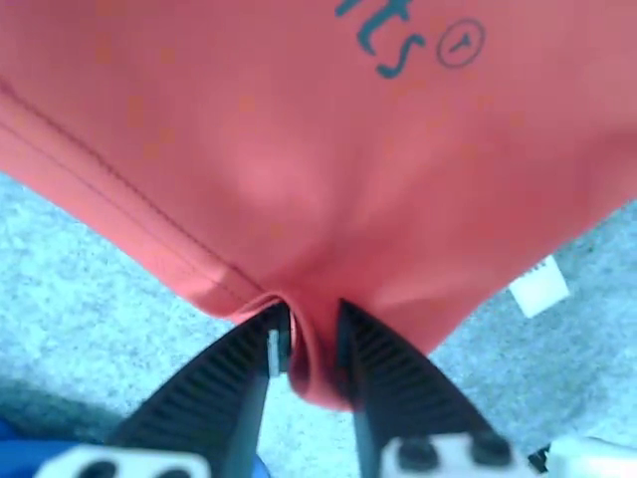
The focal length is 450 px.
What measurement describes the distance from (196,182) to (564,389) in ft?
0.58

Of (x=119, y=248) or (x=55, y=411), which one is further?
(x=55, y=411)

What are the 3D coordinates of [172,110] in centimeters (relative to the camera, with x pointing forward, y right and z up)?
(10.6, -3.4, 3.0)

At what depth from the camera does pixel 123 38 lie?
0.10 m

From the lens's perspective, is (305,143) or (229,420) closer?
(229,420)

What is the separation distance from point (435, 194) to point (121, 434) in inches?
3.72

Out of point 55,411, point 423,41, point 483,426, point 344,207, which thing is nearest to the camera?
point 483,426

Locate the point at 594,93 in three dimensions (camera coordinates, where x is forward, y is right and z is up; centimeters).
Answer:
(11.8, 7.3, 3.8)

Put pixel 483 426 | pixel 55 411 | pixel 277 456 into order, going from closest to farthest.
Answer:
1. pixel 483 426
2. pixel 55 411
3. pixel 277 456

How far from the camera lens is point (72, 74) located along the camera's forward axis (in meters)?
0.10

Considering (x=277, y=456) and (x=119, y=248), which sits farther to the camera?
(x=277, y=456)

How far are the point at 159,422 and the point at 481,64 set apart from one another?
0.348 ft

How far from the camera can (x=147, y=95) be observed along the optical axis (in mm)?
103

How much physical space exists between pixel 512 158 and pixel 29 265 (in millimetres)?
138

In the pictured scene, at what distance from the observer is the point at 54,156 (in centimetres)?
10.5

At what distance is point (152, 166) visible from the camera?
11.2 centimetres

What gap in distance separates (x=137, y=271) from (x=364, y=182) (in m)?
0.07

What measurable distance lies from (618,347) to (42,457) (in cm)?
21.9

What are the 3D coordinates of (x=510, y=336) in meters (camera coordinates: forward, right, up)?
(0.176, 0.075, -0.037)

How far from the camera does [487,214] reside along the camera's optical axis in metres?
0.13

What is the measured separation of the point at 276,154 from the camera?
0.12 m

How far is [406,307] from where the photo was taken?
13.7 centimetres

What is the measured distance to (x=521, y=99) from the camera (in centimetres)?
11.6
